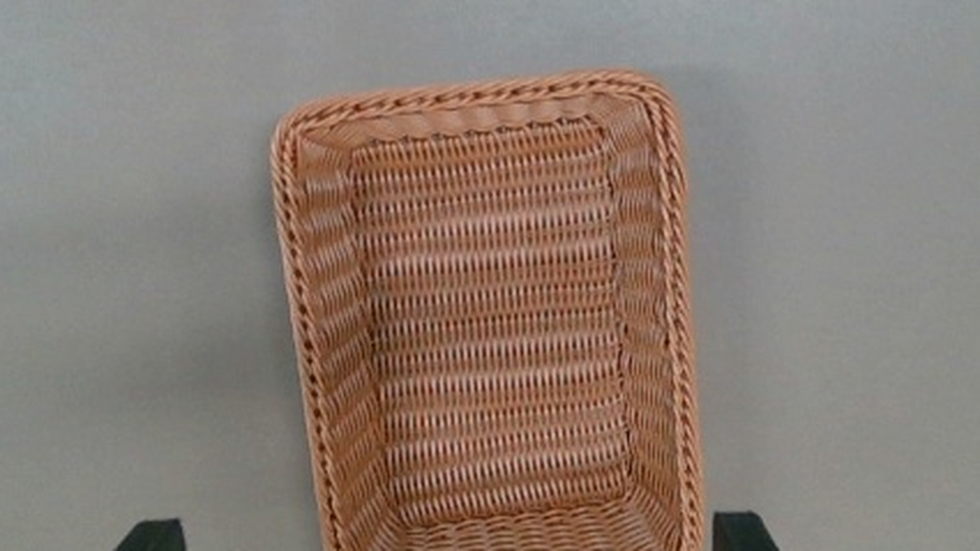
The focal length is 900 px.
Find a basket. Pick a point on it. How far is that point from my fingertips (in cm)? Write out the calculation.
Where the fingertips would meet: pixel (451, 531), depth ≈ 16.4 cm
Basket: pixel (483, 236), depth ≈ 59.6 cm
Forward = object depth - fingertip depth = 59.6 - 16.4 = 43.2 cm
Right of the fingertips ≈ -0.7 cm
Down from the fingertips ≈ -4.0 cm
Total distance = √(forward² + right² + down²) = √(43.2² + (-0.7)² + (-4.0)²) = 43.4 cm
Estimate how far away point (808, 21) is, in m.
0.575
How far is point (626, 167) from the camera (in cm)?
57.4
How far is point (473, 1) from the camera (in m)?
0.574
